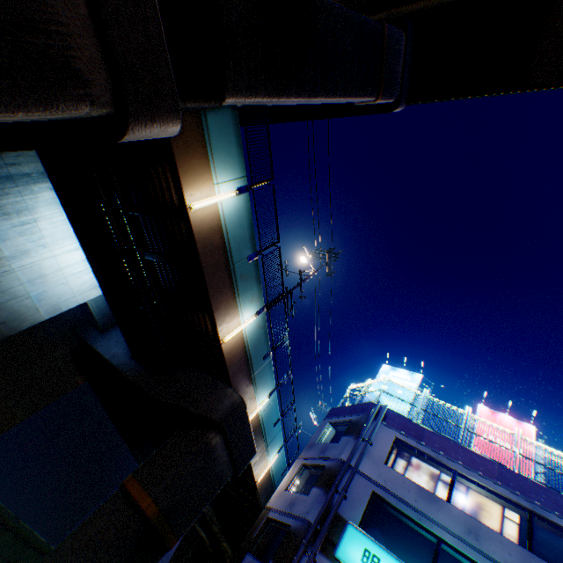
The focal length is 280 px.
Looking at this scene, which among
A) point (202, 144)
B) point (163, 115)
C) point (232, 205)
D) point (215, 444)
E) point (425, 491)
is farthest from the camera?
point (425, 491)

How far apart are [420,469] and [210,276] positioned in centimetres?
1369

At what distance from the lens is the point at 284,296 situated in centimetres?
1443

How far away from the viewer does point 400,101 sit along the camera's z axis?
55.2 ft

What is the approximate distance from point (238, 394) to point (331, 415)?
30.7ft

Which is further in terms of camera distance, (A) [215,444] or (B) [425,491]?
(B) [425,491]

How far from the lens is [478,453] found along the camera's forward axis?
1352 cm

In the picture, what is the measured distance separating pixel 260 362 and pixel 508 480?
1208 centimetres

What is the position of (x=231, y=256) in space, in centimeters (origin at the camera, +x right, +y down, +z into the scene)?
(-176, -89, 998)

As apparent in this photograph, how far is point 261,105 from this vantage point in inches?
372

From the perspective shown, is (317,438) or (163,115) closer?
(163,115)

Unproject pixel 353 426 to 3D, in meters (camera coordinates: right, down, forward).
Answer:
(3.93, 7.93, 15.42)

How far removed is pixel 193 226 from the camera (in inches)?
332

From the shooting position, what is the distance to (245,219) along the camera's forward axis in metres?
10.1

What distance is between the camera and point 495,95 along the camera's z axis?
1572 centimetres

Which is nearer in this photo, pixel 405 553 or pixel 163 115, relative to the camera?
pixel 163 115

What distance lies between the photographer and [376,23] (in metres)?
12.8

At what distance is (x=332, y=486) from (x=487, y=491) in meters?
6.86

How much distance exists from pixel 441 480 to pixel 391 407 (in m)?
4.60

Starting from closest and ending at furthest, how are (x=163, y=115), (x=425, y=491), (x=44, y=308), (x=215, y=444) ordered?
(x=163, y=115) < (x=215, y=444) < (x=425, y=491) < (x=44, y=308)

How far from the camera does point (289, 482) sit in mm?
14992

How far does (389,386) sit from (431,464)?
552 cm

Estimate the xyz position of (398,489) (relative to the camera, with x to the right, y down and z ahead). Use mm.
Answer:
(5202, 9215, 12469)
